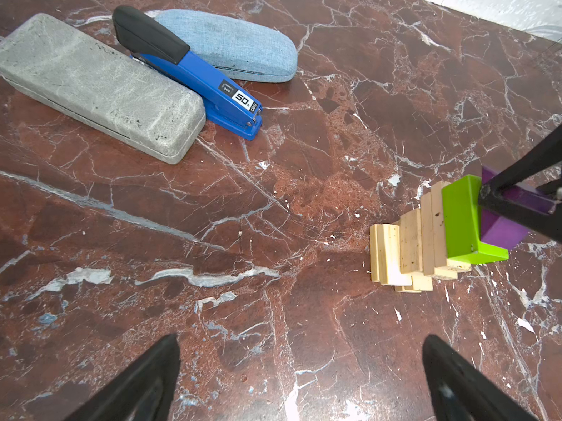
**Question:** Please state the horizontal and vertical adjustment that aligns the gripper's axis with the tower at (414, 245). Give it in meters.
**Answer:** right: 0.112m, down: 0.045m

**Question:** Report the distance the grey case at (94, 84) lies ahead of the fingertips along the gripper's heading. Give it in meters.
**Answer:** 0.183m

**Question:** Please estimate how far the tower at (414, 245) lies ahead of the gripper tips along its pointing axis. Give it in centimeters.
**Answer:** 13.7cm

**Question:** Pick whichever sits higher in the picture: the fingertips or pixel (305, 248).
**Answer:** pixel (305, 248)

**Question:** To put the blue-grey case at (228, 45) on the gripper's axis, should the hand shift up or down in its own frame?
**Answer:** up

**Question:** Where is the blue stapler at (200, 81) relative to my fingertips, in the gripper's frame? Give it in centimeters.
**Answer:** left: 9.8cm, up: 9.0cm, forward: 20.5cm

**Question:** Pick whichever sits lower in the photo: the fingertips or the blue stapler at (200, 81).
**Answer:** the fingertips

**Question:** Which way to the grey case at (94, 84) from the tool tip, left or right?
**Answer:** left

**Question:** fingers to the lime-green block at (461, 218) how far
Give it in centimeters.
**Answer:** 16.8cm

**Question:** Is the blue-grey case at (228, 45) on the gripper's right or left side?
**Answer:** left

